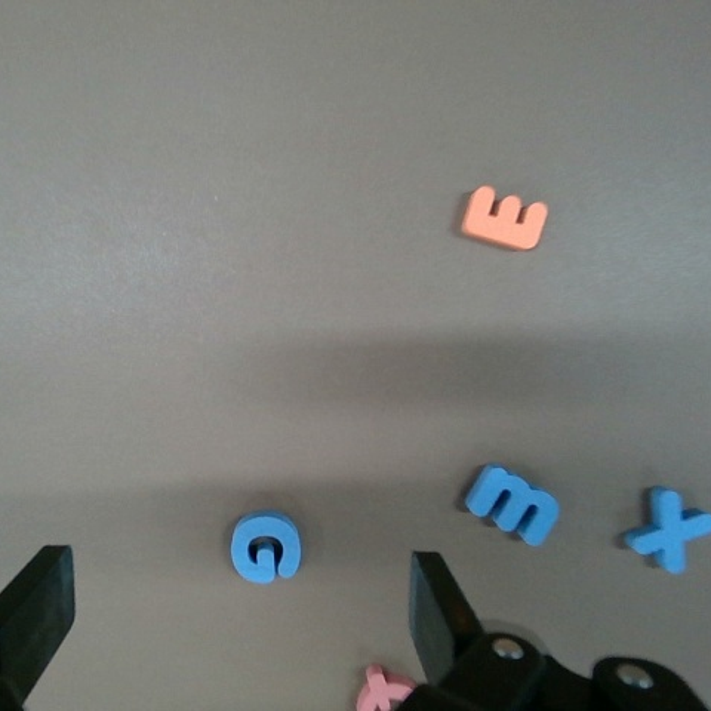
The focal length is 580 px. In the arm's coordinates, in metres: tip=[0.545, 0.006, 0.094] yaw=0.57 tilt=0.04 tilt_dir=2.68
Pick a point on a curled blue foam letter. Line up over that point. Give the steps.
Curled blue foam letter: pixel (265, 532)
Spot straight below the gripper: (260, 484)
Gap right in the image ≈ 0.003 m
Gap up in the image ≈ -0.020 m
Image right, in the arm's axes = (cos(yaw), sin(yaw)) = (cos(0.57), sin(0.57)) = (0.842, 0.540)
Image up, in the arm's axes = (-sin(yaw), cos(yaw)) = (-0.540, 0.842)
Move = gap right * image right + gap up * image up = 0.003 * (0.842, 0.540) + (-0.020) * (-0.540, 0.842) = (0.013, -0.015) m
Target = tip + move = (0.545, 0.006) + (0.013, -0.015) = (0.558, -0.009) m
Length of the move = sqrt(0.013^2 + (-0.015)^2) = 0.01985 m
Lined up before moving (within 0.02 m)? 0.01985 < 0.02, so yes
